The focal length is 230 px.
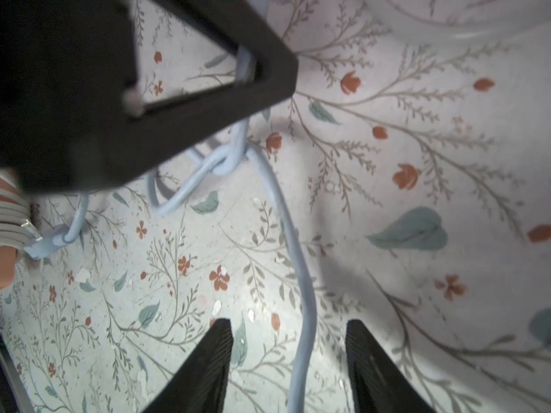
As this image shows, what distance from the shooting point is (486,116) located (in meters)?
0.094

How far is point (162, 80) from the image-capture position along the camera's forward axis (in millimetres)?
203

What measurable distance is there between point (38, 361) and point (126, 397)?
0.593 feet

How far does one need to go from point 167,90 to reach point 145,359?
0.211 metres

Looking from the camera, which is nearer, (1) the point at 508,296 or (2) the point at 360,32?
(1) the point at 508,296

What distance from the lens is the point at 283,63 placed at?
0.088 m

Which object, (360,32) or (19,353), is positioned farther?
(19,353)

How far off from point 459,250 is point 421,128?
0.054 meters

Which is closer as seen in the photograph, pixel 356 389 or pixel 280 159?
pixel 356 389

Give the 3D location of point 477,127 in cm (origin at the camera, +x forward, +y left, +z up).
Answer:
(9.6, -8.8, 3.2)

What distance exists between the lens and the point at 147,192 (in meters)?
0.203

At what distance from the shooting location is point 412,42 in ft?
0.357

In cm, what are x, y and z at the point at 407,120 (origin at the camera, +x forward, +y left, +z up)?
(10.9, -6.5, 3.9)

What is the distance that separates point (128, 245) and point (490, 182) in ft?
0.853

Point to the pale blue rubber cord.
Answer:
[297, 250]

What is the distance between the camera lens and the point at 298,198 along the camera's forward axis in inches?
5.38

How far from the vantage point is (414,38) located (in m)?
0.109

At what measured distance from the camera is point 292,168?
13.9cm
